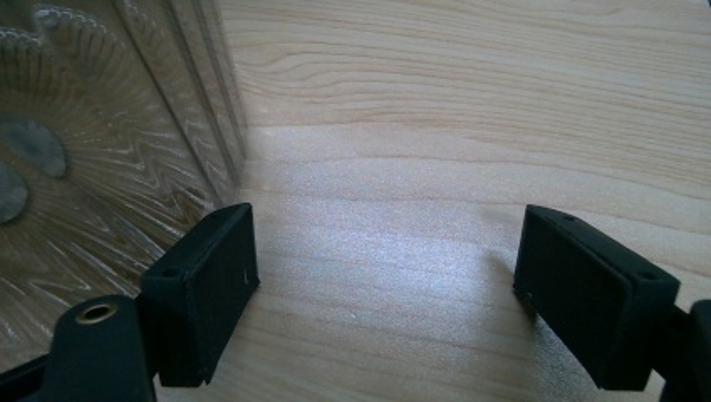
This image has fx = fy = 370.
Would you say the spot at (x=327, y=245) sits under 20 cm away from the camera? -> Yep.
